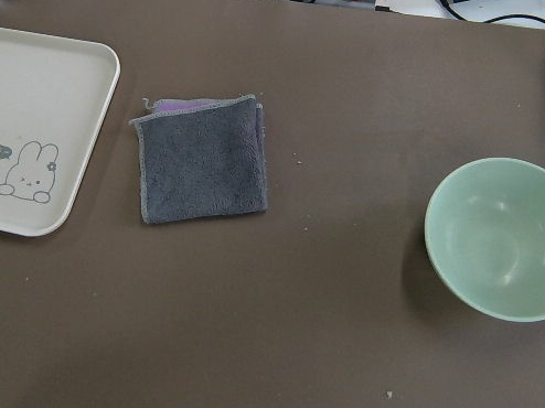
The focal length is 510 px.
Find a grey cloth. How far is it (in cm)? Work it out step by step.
Pixel: (202, 150)
Opposite edges: (140, 164), (263, 150)
Apparent span = √((263 - 140)² + (164 - 150)²) = 124 px
Actual span ≈ 12.5 cm
Depth = focal length × actual span / apparent span = 510 × 12.5 / 124 = 51.4 cm
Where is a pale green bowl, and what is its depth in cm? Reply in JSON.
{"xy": [509, 231], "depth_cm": 45.7}
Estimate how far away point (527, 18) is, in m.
0.66
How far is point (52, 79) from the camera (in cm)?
56.9
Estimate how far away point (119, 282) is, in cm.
48.3
